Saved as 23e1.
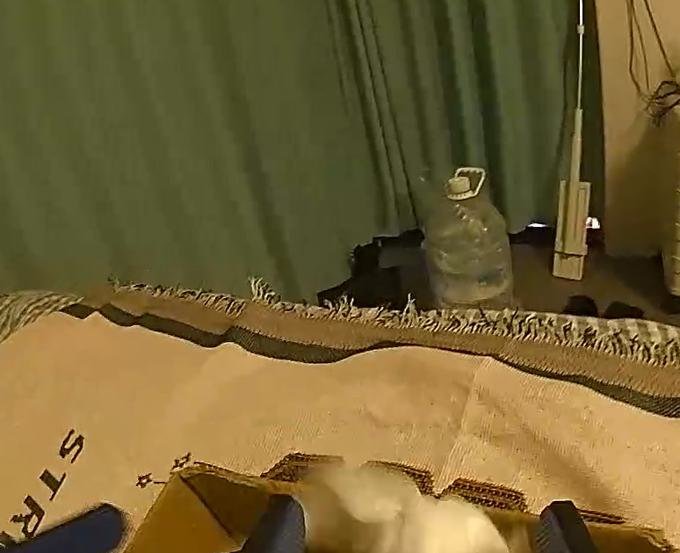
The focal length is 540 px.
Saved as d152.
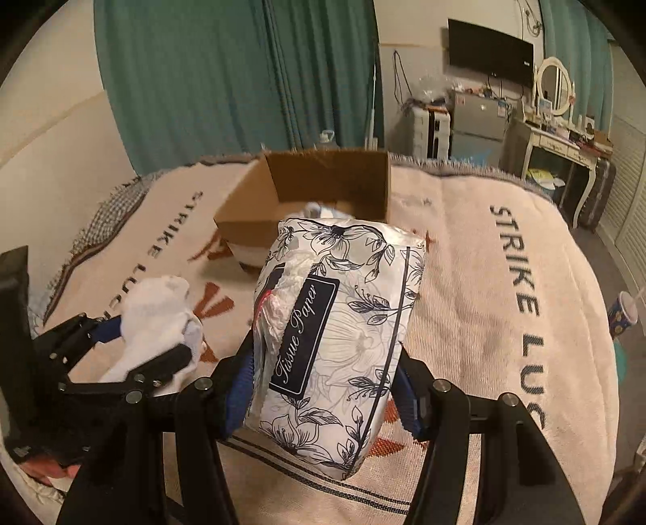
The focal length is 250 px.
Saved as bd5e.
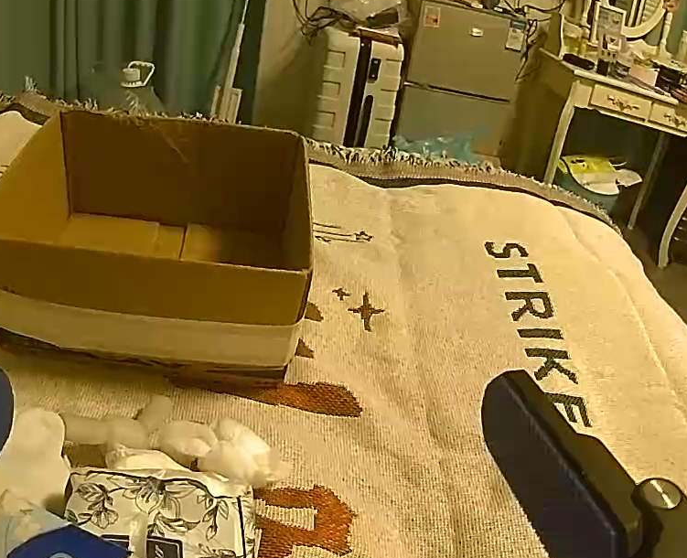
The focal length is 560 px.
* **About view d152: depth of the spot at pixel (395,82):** 151.1 cm
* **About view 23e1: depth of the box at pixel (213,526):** 24.7 cm
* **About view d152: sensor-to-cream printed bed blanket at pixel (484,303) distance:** 27.0 cm
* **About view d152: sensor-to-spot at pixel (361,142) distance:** 203.5 cm
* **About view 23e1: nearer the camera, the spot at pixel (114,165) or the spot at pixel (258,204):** The spot at pixel (114,165)
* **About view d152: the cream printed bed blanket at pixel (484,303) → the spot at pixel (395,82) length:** 201.7 cm
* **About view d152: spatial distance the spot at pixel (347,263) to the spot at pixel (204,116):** 158.6 cm
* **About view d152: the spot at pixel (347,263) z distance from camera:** 10.3 cm
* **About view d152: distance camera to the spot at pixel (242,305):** 33.7 cm
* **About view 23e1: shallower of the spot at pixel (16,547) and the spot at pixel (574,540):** The spot at pixel (574,540)
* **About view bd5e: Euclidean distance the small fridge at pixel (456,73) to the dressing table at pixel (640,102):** 72.7 cm
